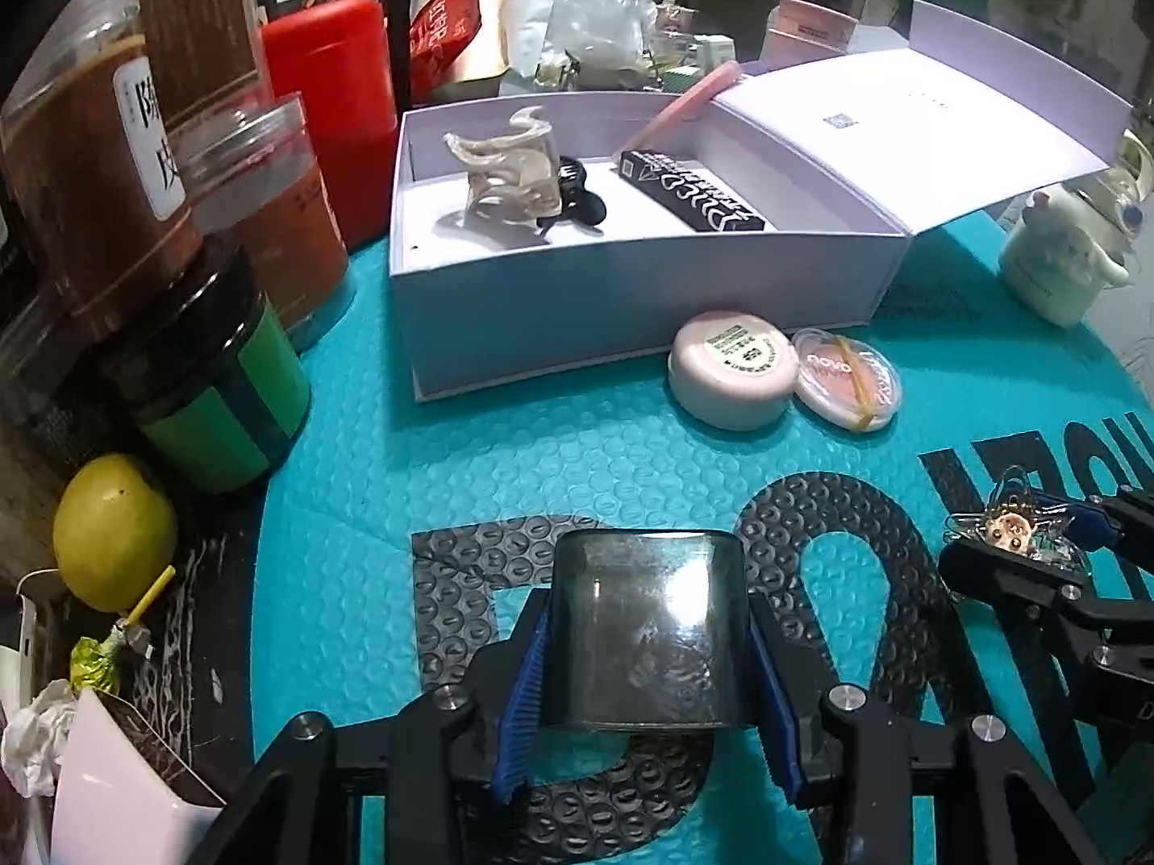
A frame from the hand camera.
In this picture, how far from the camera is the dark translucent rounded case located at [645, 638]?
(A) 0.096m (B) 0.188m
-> (A) 0.096m
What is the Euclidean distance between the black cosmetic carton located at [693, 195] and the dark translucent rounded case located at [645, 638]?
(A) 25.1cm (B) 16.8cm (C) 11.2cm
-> (A) 25.1cm
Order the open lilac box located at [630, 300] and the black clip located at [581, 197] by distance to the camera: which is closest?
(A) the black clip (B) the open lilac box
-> (B) the open lilac box
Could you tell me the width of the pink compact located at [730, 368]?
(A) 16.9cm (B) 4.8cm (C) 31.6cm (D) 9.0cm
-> (B) 4.8cm
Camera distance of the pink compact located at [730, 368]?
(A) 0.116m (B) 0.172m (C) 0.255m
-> (B) 0.172m
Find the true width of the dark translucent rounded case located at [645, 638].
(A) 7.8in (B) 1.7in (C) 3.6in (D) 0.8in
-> (B) 1.7in
